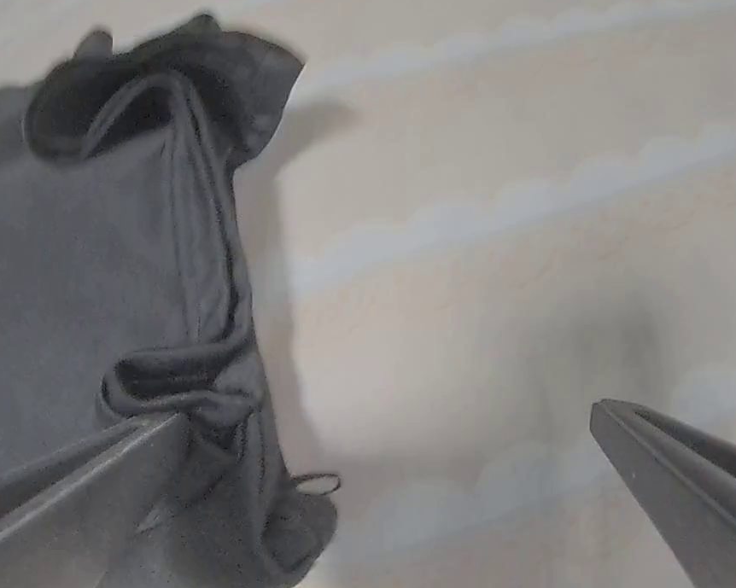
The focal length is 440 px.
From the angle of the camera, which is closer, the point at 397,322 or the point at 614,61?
the point at 397,322

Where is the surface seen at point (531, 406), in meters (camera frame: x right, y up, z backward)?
(0.043, -0.031, -0.116)

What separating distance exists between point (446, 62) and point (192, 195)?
0.359ft

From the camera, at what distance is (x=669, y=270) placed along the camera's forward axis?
12.1 cm

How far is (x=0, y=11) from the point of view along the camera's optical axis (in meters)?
0.223

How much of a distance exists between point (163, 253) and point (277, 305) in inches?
1.52

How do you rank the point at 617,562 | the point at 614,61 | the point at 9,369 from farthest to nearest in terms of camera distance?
the point at 614,61, the point at 9,369, the point at 617,562

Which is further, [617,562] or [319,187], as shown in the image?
[319,187]

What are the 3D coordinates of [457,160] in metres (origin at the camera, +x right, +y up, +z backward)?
(0.030, 0.044, -0.142)

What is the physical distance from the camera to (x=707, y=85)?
13.9cm

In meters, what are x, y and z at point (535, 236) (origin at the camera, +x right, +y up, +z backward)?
(0.052, 0.016, -0.131)

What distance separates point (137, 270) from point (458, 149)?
112 mm

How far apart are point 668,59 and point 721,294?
0.104 m

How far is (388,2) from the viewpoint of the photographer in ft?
0.564

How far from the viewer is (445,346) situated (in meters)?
0.124

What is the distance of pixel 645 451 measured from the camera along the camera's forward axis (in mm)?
75

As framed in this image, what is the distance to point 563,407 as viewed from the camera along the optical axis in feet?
0.377

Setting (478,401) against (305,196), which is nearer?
(478,401)

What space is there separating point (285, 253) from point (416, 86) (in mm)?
80

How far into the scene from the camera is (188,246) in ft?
0.402

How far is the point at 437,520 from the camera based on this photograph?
11.1 centimetres

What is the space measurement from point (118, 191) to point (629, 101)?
188 mm

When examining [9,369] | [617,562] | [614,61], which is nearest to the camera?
[617,562]
